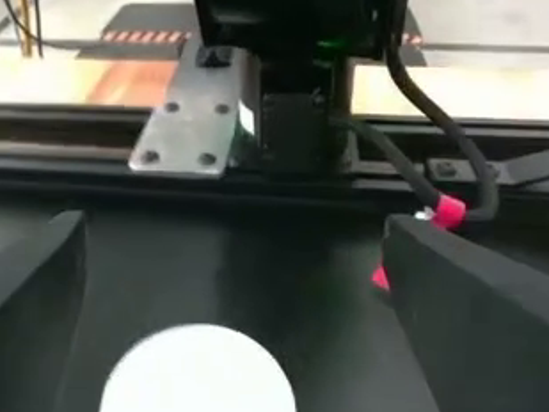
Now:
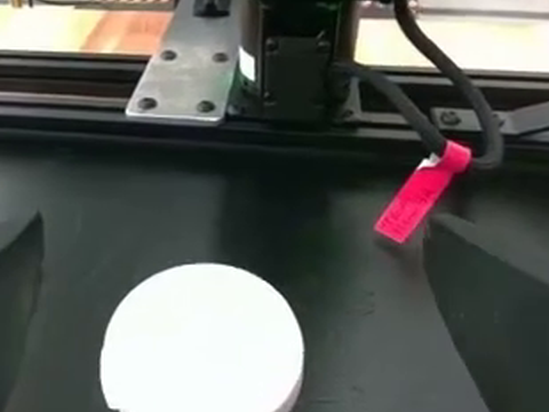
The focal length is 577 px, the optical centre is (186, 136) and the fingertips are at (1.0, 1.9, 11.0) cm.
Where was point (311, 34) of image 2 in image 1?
[307, 90]
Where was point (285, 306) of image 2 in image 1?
[276, 366]
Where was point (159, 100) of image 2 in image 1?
[161, 153]
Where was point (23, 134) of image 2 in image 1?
[32, 186]
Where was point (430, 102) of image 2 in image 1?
[427, 153]
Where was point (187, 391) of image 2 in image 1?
out of view
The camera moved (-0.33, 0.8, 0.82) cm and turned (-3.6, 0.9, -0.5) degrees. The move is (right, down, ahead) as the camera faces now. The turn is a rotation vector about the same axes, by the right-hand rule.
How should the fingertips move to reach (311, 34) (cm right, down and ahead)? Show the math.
Same point in image 1: (307, 90)
Lens distortion: small
Corrected for the turn = (307, 90) rotated by (3.6, -0.9, 0.5) degrees = (299, 55)
Disparity in y = 55 - 34 = 21 px
Pixels from centre = 55 - 136 = -81 px
Depth = (focal length × move down - pixels from centre × move ahead) / disparity = (577 × 0.8 - (-81) × 0.82) / 21 = (461.6 - (-66.42)) / 21 = 528.02 / 21 = 25.1 cm
Right of the camera = (x - centre x) × depth / focal length = (311 - 186) × 25.1 / 577 = 5.4 cm
Down from the camera = (y - centre y) × depth / focal length = (34 - 136) × 25.1 / 577 = -4.4 cm
Offset = (right, down, depth) - fingertips = (5.4, -4.4, 25.1) - (1.0, 1.9, 11.0) = (4.4, -6.3, 14.1) cm
Is that point where the fingertips would close? no
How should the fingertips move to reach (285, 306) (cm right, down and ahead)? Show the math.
Same point in image 1: (276, 366)
Lens distortion: small, but there's too little parallax to triangulate reliably
Depth ≈ 13.3 cm
Right of the camera = (x - centre x) × depth / focal length = (285 - 186) × 13.3 / 577 = 2.3 cm
Down from the camera = (y - centre y) × depth / focal length = (306 - 136) × 13.3 / 577 = 3.9 cm
Offset = (right, down, depth) - fingertips = (2.3, 3.9, 13.3) - (1.0, 1.9, 11.0) = (1.3, 2.0, 2.3) cm
Is that point where the fingertips would close? no
